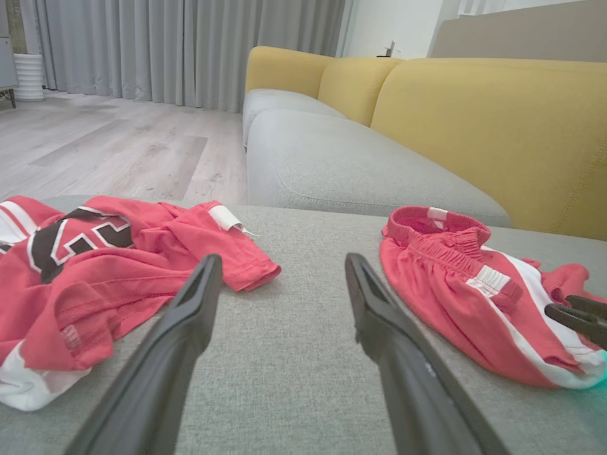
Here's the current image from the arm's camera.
<question>By what amount is the point at (266, 117) deeper than the point at (291, 318) in metres? Roughly is fine. Leave out the unit.</question>
<answer>1.1</answer>
<question>What's the depth of the point at (167, 69) in this frame in metres? Roughly is fine. Leave out the unit.</question>
<answer>3.2</answer>
<question>The point at (407, 67) is how far from the camera in metres? Roughly is fine. Leave out the unit.</question>
<answer>1.4</answer>
<question>Which is at a greater distance from the camera, the point at (306, 27) or the elastic waistband at (457, 254)?</question>
<answer>point at (306, 27)</answer>
<question>I'm trying to figure out how much farther back the point at (9, 154) is than the point at (301, 426). Any idea in metres? Roughly is fine. Leave out the unit.</question>
<answer>1.2</answer>
